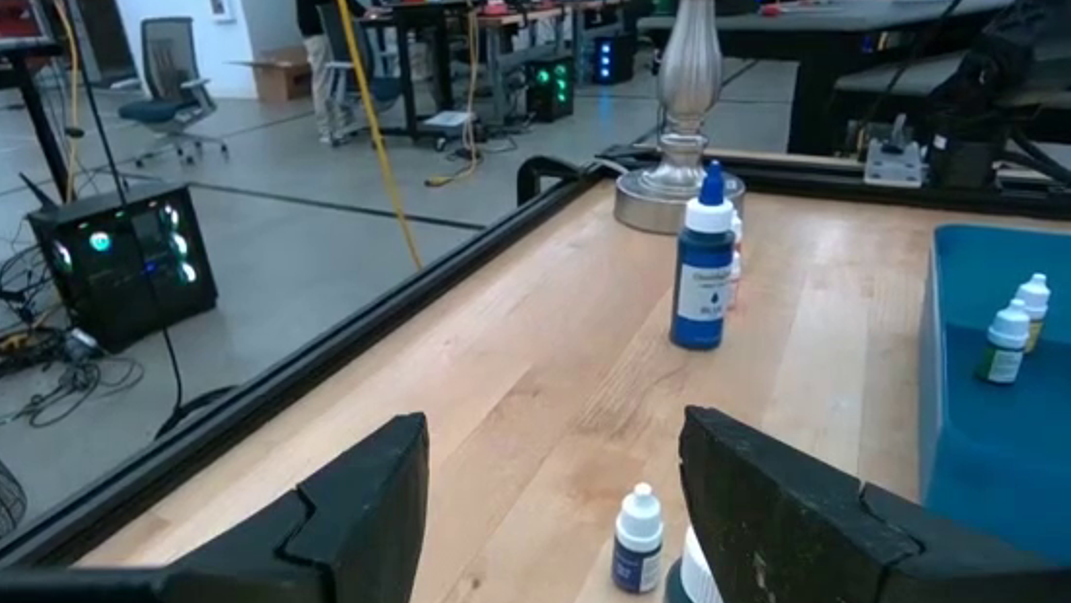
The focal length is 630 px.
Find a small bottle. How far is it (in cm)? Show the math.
Position in the image: (1011, 327)
Edges: (995, 381), (1019, 299)
Apparent size = √((1019 − 995)² + (381 − 299)²) = 85 px
Physical size ≈ 4.9 cm
Depth = focal length × physical size ÷ apparent size = 630 × 4.9 ÷ 85 = 36.3 cm
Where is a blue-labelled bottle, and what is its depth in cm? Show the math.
Position in the image: (704, 257)
Edges: (679, 253), (731, 258)
Apparent size = √((731 − 679)² + (258 − 253)²) = 52 px
Physical size ≈ 3.1 cm
Depth = focal length × physical size ÷ apparent size = 630 × 3.1 ÷ 52 = 37.6 cm
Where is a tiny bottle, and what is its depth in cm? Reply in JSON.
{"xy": [1033, 292], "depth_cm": 36.2}
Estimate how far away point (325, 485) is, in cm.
7.6
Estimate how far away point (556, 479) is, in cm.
30.4
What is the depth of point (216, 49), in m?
4.246
